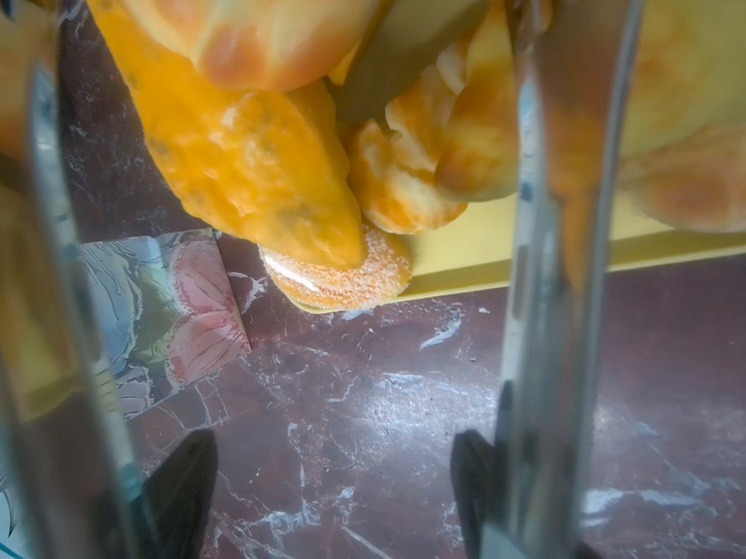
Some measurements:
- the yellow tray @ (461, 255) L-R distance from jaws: 7.3 cm to the right
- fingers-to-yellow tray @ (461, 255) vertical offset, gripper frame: 0.1 cm up
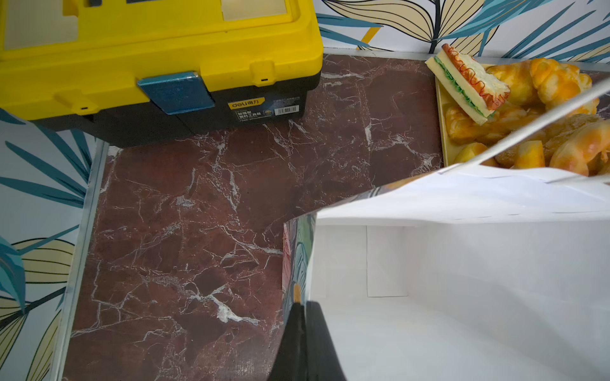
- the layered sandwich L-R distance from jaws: 29.1 cm to the right
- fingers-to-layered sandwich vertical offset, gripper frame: 6.5 cm up
